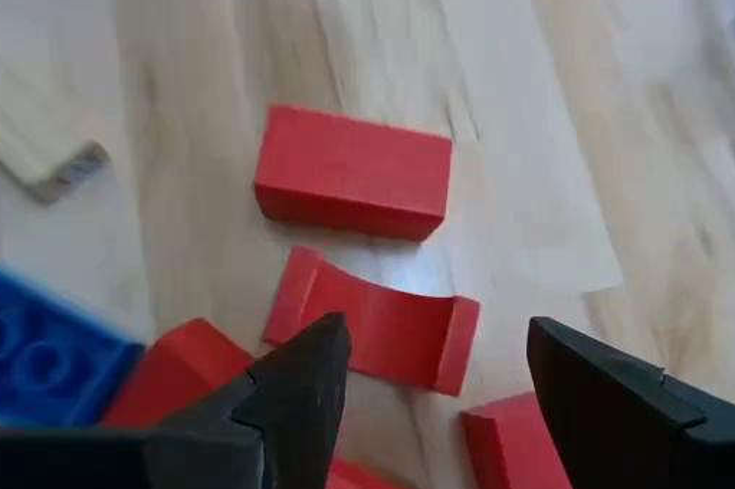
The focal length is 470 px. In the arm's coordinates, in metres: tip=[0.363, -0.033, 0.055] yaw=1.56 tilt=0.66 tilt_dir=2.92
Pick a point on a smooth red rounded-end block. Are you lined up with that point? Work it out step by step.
Smooth red rounded-end block: at (193, 360)
Where the gripper would land if lowered straight down: (412, 353)
Gap right in the picture ≈ -0.065 m
Gap up in the picture ≈ -0.004 m
Picture right, in the arm's axes = (cos(yaw), sin(yaw)) = (cos(1.56), sin(1.56)) = (0.011, 1.000)
Picture up, in the arm's axes = (-sin(yaw), cos(yaw)) = (-1.000, 0.011)
Move = gap right × picture right + gap up × picture up = -0.065 × (0.011, 1.000) + (-0.004) × (-1.000, 0.011) = (0.003, -0.065) m
New position = tip + move = (0.363, -0.033) + (0.003, -0.065) = (0.366, -0.098) m
Length of the move = √(0.003² + (-0.065)²) = 0.065 m
Lined up (within 0.02 m)? 0.065 ≥ 0.02, so no
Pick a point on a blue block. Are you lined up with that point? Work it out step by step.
Blue block: at (33, 364)
Where the gripper would land if lowered straight down: (412, 353)
Gap right in the picture ≈ -0.107 m
Gap up in the picture ≈ -0.005 m
Picture right, in the arm's axes = (cos(yaw), sin(yaw)) = (cos(1.56), sin(1.56)) = (0.011, 1.000)
Picture up, in the arm's axes = (-sin(yaw), cos(yaw)) = (-1.000, 0.011)
Move = gap right × picture right + gap up × picture up = -0.107 × (0.011, 1.000) + (-0.005) × (-1.000, 0.011) = (0.004, -0.107) m
New position = tip + move = (0.363, -0.033) + (0.004, -0.107) = (0.367, -0.140) m
Length of the move = √(0.004² + (-0.107)²) = 0.107 m
Lined up (within 0.02 m)? 0.107 ≥ 0.02, so no
